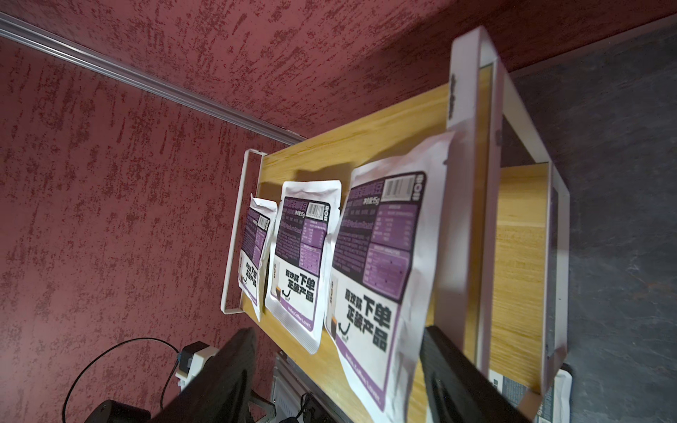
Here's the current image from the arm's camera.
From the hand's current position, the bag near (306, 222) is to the left.
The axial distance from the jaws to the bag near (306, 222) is 111mm.
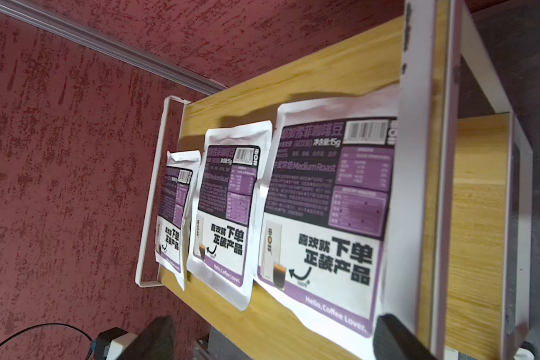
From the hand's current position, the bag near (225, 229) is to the left.
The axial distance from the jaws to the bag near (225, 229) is 112mm.
